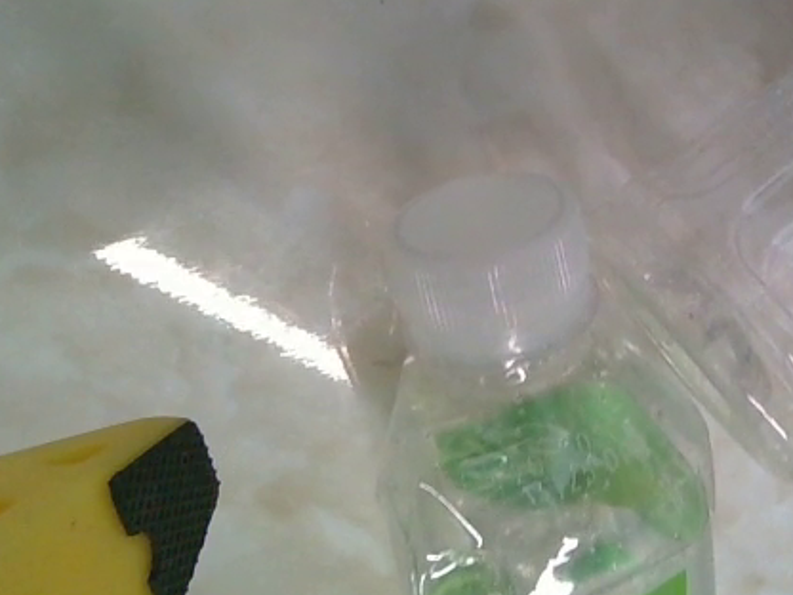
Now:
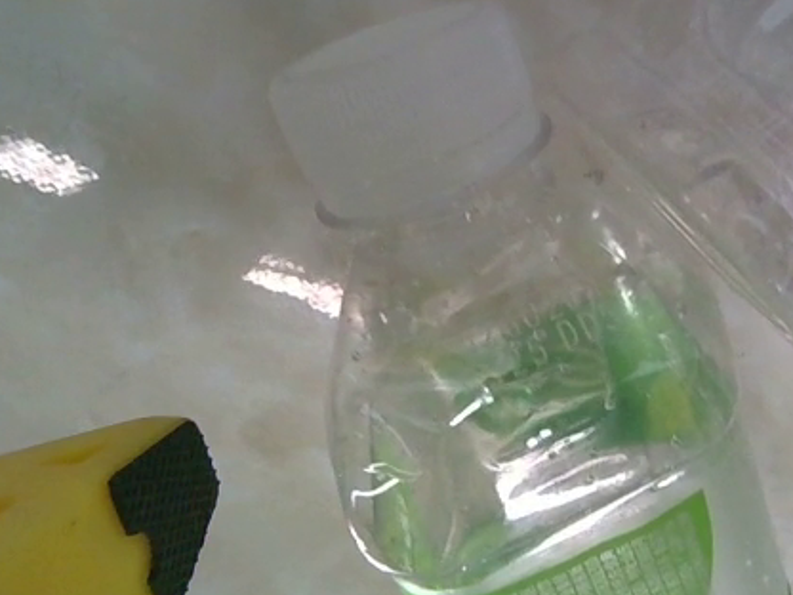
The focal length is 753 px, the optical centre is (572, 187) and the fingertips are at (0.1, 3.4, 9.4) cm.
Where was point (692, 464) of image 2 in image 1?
[681, 553]
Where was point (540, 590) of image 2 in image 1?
out of view
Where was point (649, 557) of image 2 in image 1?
out of view
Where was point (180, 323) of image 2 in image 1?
[220, 401]
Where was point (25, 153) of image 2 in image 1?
[140, 253]
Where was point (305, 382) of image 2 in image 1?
[319, 452]
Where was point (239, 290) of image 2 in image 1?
[277, 369]
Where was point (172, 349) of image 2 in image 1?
[208, 423]
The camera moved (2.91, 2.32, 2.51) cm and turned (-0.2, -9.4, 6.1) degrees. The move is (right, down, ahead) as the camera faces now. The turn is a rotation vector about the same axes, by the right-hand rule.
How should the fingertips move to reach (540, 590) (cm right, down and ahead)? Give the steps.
Match in image 1: out of view, so can't triangulate
Depth by eye ≈ 10.3 cm
Right of the camera = (x - centre x) * depth / focal length = (540 - 572) * 10.3 / 753 = -0.4 cm
Down from the camera = (y - centre y) * depth / focal length = (590 - 187) * 10.3 / 753 = 5.5 cm
From the fingertips = (right, down, depth) - fingertips = (-0.4, 5.5, 10.3) - (0.1, 3.4, 9.4) = (-0.5, 2.1, 0.9) cm
Between the fingers? no
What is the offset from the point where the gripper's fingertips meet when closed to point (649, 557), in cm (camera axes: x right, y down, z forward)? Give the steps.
Match in image 1: out of view, so can't triangulate
Depth by eye ≈ 10.4 cm
Right of the camera = (x - centre x) * depth / focal length = (649 - 572) * 10.4 / 753 = 1.1 cm
Down from the camera = (y - centre y) * depth / focal length = (557 - 187) * 10.4 / 753 = 5.1 cm
From the fingertips = (right, down, depth) - fingertips = (1.1, 5.1, 10.4) - (0.1, 3.4, 9.4) = (1.0, 1.7, 1.0) cm
Between the fingers? no
